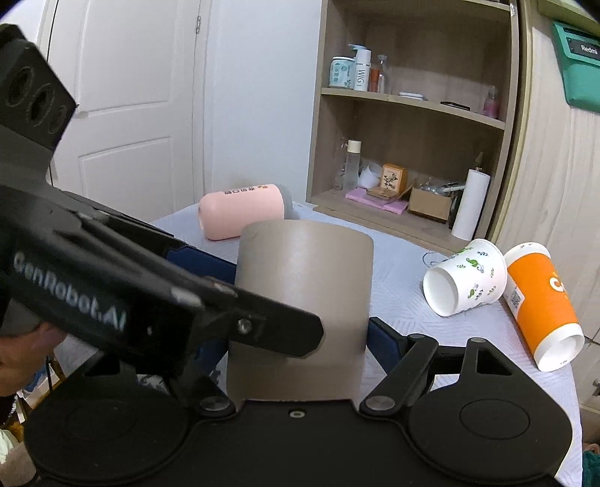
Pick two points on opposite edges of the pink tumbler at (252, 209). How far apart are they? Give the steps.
Real size ≈ 12.1 cm
Edge pixels: (199, 219), (292, 202)
Size in the image = √((292 - 199)² + (219 - 202)²) = 95 px
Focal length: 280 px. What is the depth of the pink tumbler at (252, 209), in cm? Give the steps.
Distance = focal length × real size / size in the image = 280 × 12.1 / 95 = 35.7 cm
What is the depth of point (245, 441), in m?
0.05
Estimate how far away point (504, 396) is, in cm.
4.9
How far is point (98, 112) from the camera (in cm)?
85.0
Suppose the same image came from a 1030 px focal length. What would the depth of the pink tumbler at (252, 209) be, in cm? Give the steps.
Distance = focal length × real size / size in the image = 1030 × 12.1 / 95 = 131.2 cm
